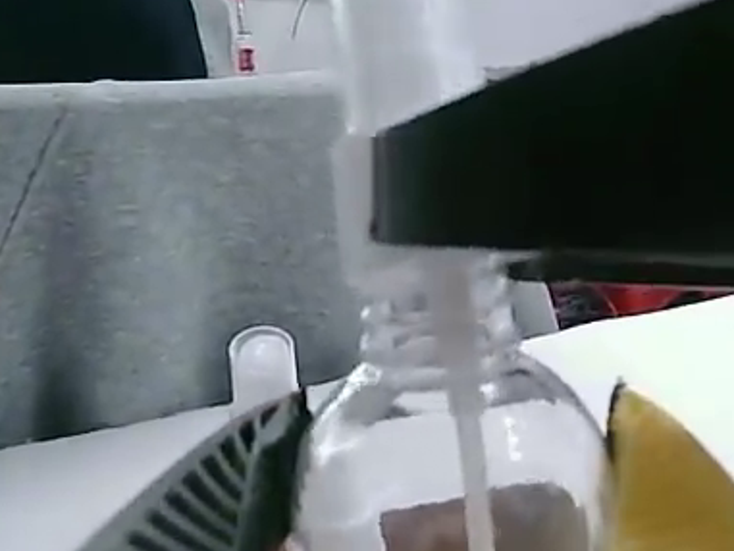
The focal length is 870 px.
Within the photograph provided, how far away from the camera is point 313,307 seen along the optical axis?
0.540 metres

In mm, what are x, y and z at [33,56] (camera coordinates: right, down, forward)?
(-218, -144, 577)

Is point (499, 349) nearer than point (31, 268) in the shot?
Yes

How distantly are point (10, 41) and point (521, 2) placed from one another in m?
2.026

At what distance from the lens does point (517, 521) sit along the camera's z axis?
107mm

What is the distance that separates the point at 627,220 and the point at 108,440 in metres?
0.445

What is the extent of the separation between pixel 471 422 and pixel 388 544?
0.059 feet

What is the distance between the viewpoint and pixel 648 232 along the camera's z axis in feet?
0.212

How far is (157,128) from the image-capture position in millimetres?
476

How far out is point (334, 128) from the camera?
0.521 m

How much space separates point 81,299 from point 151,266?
40 mm

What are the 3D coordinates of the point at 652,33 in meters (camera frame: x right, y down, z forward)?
(0.021, -0.018, 0.063)

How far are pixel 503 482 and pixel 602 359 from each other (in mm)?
450

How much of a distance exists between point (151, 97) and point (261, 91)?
6.2 centimetres

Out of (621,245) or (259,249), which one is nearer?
(621,245)

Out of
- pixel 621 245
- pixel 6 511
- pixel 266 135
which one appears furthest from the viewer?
pixel 266 135

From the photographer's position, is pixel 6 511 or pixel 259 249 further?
pixel 259 249

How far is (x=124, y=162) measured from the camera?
473 mm

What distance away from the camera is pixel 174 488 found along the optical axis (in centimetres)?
10.3

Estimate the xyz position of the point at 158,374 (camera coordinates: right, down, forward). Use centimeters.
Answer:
(-12.0, 5.7, 51.3)

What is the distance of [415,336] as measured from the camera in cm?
11.1

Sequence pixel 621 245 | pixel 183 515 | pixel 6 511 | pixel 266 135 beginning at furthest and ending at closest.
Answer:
pixel 266 135
pixel 6 511
pixel 183 515
pixel 621 245

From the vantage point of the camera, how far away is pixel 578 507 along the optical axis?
0.356ft
